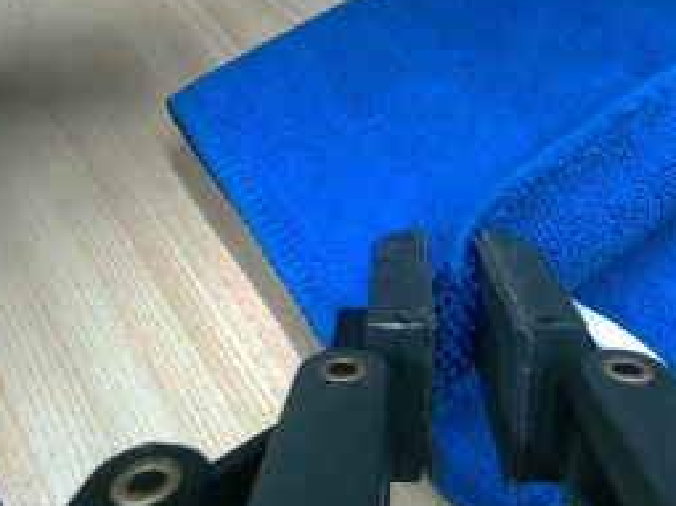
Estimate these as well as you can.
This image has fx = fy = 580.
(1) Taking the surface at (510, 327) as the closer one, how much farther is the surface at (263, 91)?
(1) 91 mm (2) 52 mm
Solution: (1) 91 mm
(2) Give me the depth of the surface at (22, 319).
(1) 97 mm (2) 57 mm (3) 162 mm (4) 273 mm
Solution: (3) 162 mm
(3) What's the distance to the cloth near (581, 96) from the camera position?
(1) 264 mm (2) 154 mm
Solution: (2) 154 mm
